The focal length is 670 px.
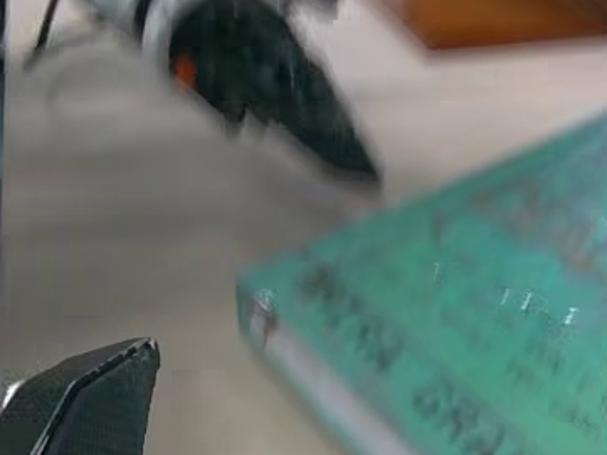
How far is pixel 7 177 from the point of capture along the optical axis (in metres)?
0.349

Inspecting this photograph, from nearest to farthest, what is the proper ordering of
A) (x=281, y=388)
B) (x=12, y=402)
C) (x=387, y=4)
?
(x=12, y=402), (x=281, y=388), (x=387, y=4)

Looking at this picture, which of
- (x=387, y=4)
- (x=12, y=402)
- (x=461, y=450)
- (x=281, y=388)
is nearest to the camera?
(x=12, y=402)

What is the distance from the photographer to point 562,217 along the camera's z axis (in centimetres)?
27.9

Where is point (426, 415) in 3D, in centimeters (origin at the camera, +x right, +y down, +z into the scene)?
(3.9, 5.9, 20.4)

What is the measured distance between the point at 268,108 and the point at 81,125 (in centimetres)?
14.8

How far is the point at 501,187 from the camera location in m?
0.293

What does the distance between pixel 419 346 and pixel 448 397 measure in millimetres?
22

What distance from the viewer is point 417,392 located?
211 mm

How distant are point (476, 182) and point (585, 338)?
9.0 cm

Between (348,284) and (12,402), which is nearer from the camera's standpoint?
(12,402)

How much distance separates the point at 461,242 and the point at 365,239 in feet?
0.127

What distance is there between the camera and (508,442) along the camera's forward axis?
7.74 inches

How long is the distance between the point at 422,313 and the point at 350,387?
0.043 metres

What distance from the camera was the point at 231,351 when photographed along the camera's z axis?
275 millimetres

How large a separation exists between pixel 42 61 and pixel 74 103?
0.059 metres

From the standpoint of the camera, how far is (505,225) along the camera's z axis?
0.898ft

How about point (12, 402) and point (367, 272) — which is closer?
point (12, 402)

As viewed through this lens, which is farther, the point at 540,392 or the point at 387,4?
the point at 387,4

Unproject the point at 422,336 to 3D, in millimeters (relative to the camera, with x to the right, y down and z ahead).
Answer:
(42, 38, 229)

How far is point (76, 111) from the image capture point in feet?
1.306

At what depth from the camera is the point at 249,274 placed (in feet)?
0.809

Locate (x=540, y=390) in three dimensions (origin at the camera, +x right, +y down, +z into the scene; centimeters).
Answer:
(7.8, 5.4, 21.1)
